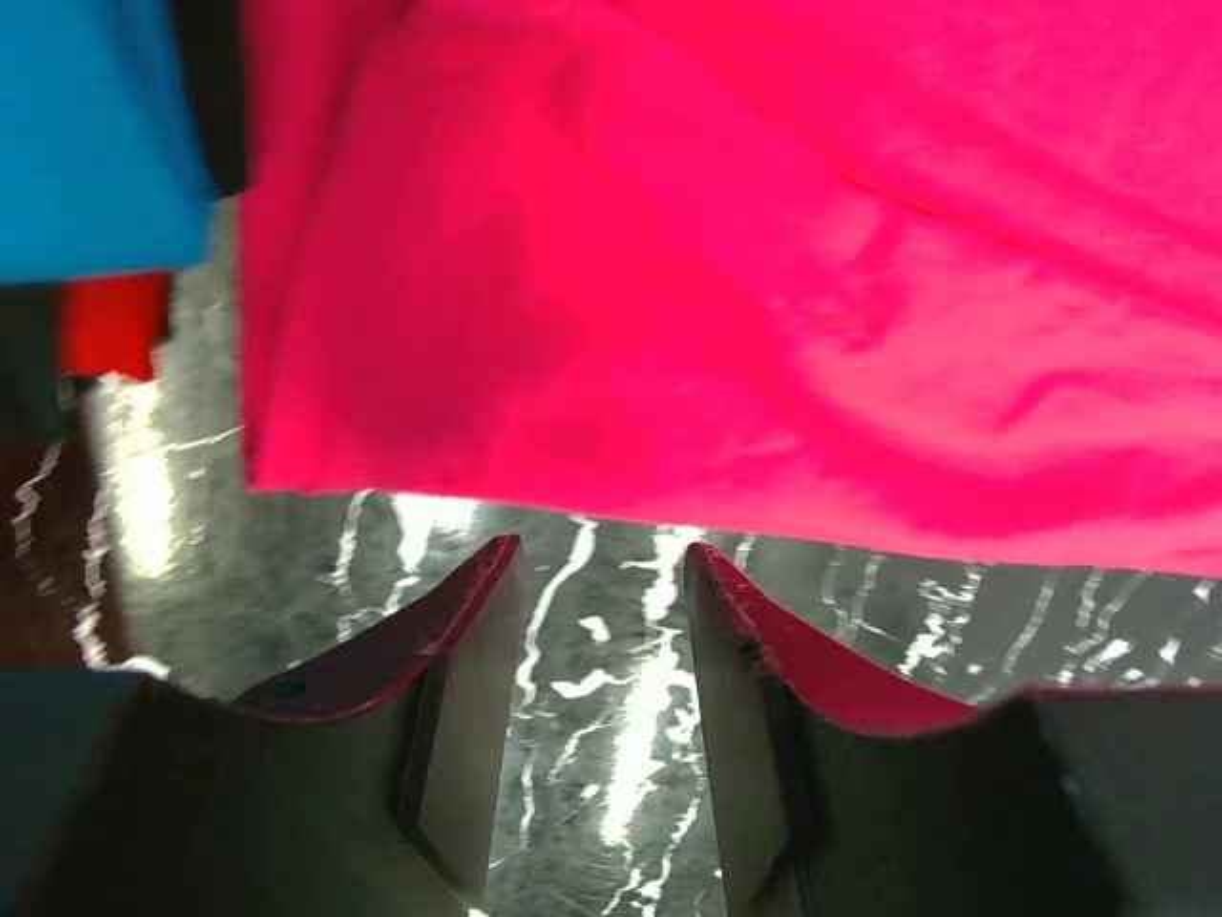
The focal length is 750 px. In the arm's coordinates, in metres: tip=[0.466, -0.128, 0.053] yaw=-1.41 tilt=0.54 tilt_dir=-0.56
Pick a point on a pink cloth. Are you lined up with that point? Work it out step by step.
Pink cloth: pixel (833, 272)
Where the gripper would land: (554, 488)
Error right in the image ≈ 0.069 m
Error up in the image ≈ 0.048 m
Image right, in the arm's axes = (cos(yaw), sin(yaw)) = (cos(-1.41), sin(-1.41)) = (0.160, -0.987)
Image up, in the arm's axes = (-sin(yaw), cos(yaw)) = (0.987, 0.160)
Move = error right × image right + error up × image up = 0.069 × (0.160, -0.987) + 0.048 × (0.987, 0.160) = (0.058, -0.060) m
Goal = tip + move = (0.466, -0.128) + (0.058, -0.060) = (0.524, -0.188) m
Distance to move = √(0.058² + (-0.060)²) = 0.083 m
Lined up (within 0.02 m)? 0.083 ≥ 0.02, so no
